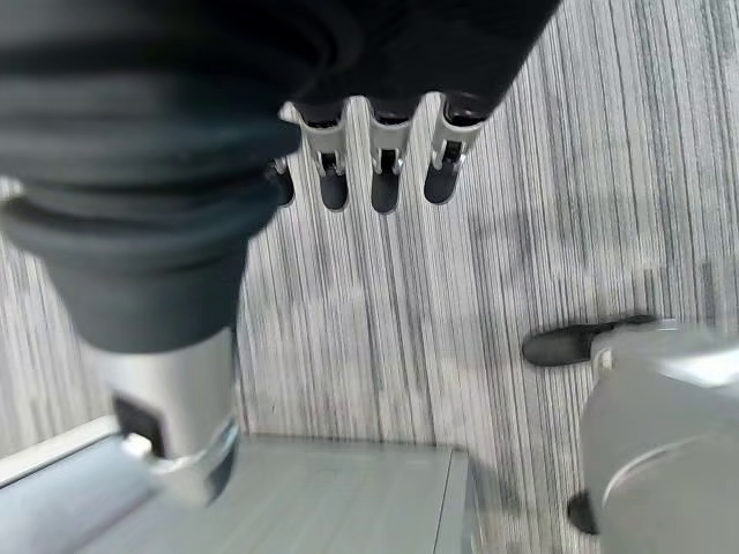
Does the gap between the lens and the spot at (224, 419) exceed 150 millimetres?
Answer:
No.
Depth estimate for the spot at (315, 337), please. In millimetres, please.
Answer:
Roughly 681 millimetres.
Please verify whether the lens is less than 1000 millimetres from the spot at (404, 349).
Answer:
Yes.
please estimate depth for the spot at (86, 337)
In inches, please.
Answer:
Roughly 2.3 inches.
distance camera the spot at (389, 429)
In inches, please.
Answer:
Roughly 25.8 inches.
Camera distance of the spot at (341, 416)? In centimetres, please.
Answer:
Roughly 68.5 centimetres.
